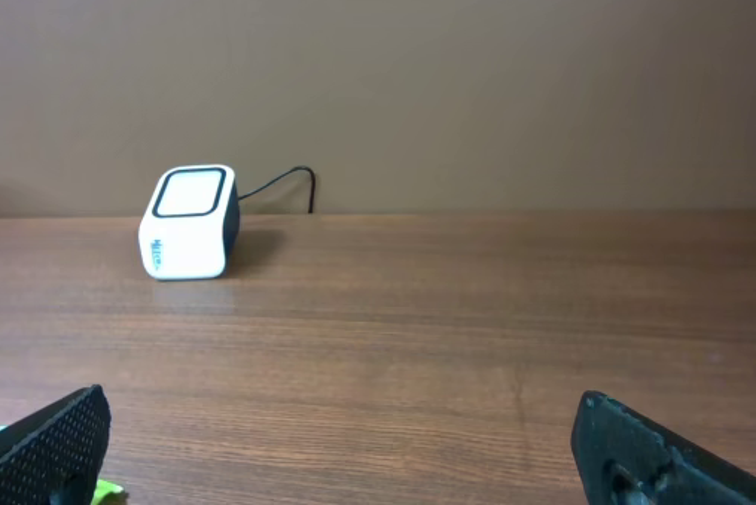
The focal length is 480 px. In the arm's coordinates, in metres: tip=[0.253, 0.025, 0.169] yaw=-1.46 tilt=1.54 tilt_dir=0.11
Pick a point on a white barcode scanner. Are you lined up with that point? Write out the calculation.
White barcode scanner: at (191, 216)
Going straight down, the gripper lands: below the image
Error right in the image ≈ -0.164 m
Error up in the image ≈ 0.381 m
Image right, in the arm's axes = (cos(yaw), sin(yaw)) = (cos(-1.46), sin(-1.46)) = (0.111, -0.994)
Image up, in the arm's axes = (-sin(yaw), cos(yaw)) = (0.994, 0.111)
Move = error right × image right + error up × image up = -0.164 × (0.111, -0.994) + 0.381 × (0.994, 0.111) = (0.361, 0.205) m
Goal = tip + move = (0.253, 0.025) + (0.361, 0.205) = (0.614, 0.230) m
Distance to move = √(0.361² + 0.205²) = 0.415 m
Lined up (within 0.02 m)? 0.415 ≥ 0.02, so no
